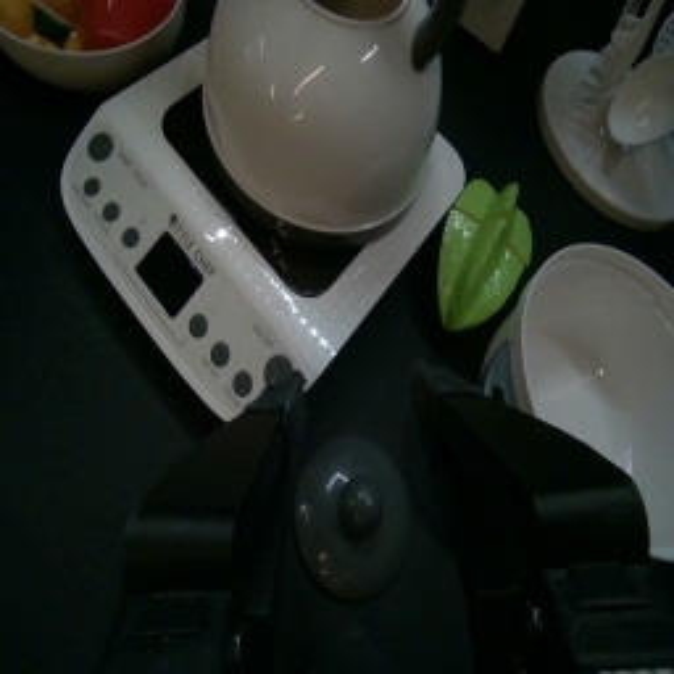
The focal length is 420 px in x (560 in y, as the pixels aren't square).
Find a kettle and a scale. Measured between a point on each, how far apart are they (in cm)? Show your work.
Kettle: at (322, 117), depth ~ 17.3 cm
Scale: at (235, 306), depth ~ 18.9 cm
Offset across the image ~ 7.1 cm
Depth offset = 18.9 - 17.3 = 1.6 cm
Distance = sqrt(offset across the image**2 + depth offset**2) = sqrt(7.1**2 + 1.6**2) = 7.3 cm
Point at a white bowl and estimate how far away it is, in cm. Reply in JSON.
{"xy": [106, 69], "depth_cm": 22.3}
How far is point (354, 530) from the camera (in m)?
0.186
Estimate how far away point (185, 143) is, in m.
0.209
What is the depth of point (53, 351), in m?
0.193
